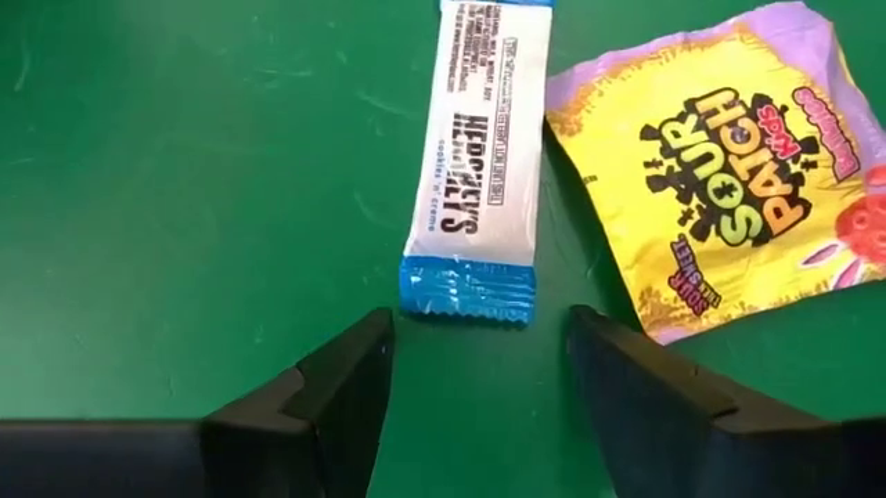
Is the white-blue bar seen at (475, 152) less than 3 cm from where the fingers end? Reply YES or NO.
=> NO.
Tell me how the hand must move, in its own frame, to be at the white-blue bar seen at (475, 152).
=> 0.3 cm left; 4.1 cm up; 1.4 cm forward.
